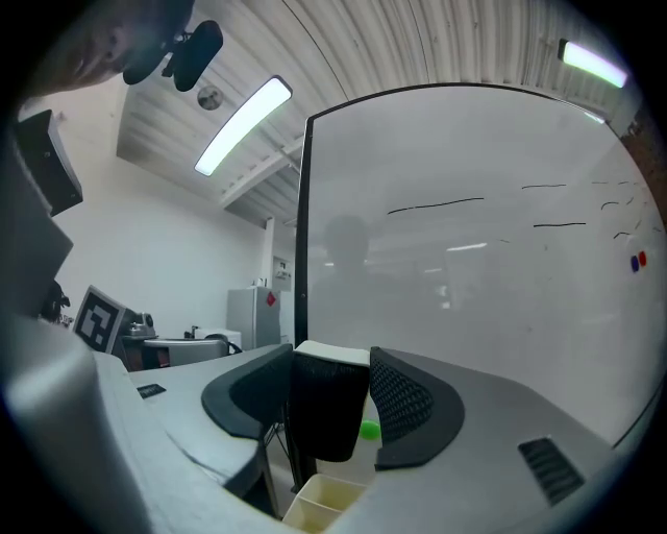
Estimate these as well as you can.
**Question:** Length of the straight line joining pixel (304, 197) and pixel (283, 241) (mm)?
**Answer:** 2900 mm.

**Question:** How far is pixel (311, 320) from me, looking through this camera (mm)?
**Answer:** 192 mm.

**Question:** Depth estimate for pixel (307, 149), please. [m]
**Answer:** 0.287 m.

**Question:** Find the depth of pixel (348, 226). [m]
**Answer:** 0.203 m.

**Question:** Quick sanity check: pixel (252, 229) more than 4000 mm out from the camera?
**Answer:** No.

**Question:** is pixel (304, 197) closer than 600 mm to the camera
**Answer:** Yes.

